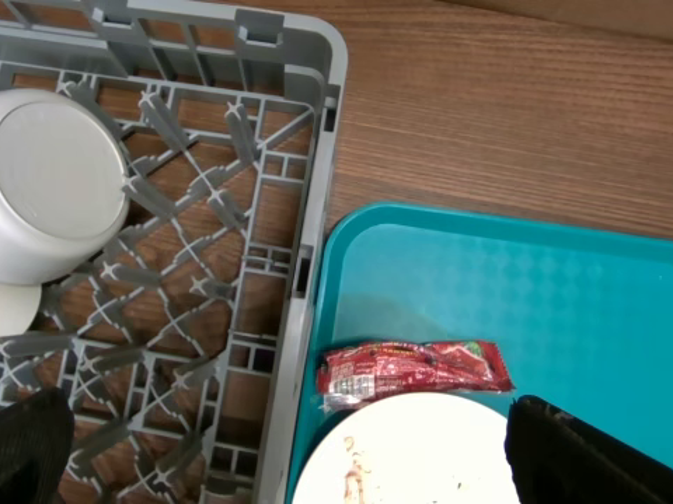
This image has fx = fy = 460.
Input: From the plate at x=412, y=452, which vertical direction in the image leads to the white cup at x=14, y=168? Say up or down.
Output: up
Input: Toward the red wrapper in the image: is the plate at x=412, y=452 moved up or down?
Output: up
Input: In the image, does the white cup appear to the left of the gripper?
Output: yes
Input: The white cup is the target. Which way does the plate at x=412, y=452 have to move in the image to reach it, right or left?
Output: left
